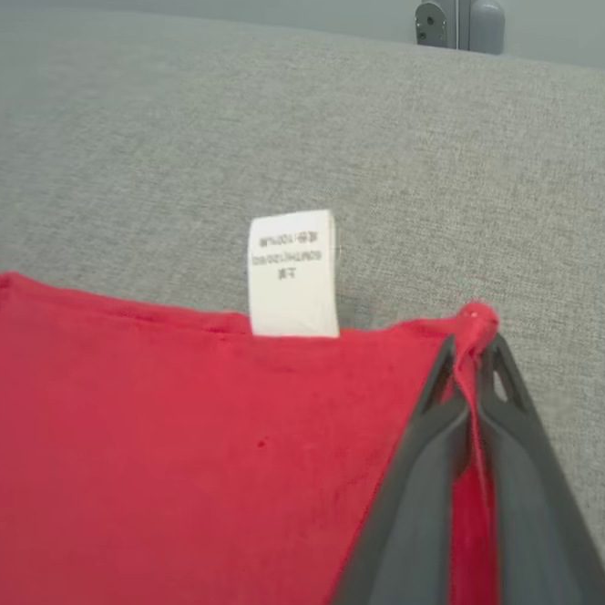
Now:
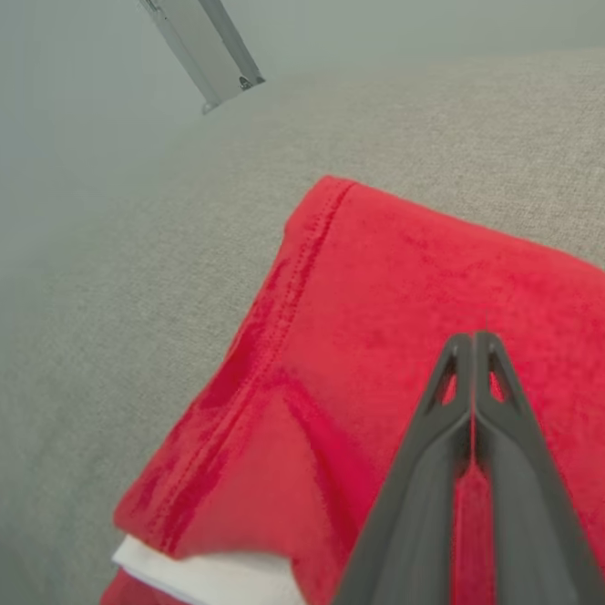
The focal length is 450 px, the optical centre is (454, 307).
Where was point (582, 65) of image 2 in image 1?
[55, 61]
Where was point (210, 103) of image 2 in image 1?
out of view
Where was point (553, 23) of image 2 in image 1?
out of view
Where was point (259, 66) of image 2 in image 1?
out of view
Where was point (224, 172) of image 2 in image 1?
out of view
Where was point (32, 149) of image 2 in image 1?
out of view
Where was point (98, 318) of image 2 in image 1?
out of view
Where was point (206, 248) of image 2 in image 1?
out of view
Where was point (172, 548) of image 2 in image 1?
out of view
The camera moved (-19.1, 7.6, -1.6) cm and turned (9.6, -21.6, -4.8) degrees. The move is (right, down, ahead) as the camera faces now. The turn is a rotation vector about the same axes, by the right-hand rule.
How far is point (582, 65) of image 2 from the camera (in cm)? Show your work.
In image 1: (55, 61)
Lens distortion: too large to triangulate
Estimated depth ≈ 31.9 cm
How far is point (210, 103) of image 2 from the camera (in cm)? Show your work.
In image 1: out of view, so can't triangulate
Estimated depth ≈ 94.6 cm
